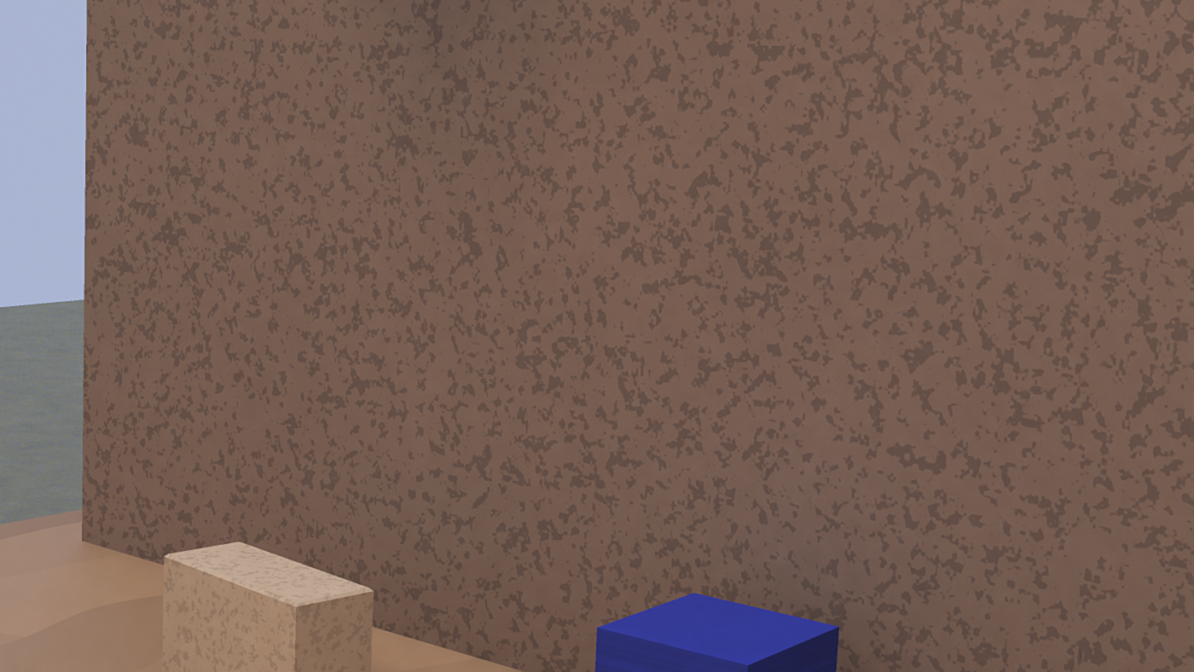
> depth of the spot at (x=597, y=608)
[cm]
roughly 61.0 cm
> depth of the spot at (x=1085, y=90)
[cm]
roughly 50.4 cm
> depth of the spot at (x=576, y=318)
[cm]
roughly 60.5 cm
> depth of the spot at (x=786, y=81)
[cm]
roughly 55.4 cm
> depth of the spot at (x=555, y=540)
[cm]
roughly 61.7 cm
